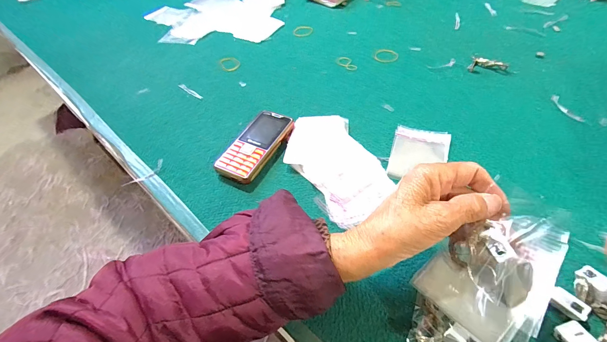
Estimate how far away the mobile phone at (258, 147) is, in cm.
39.0
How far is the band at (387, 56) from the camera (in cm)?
52.7
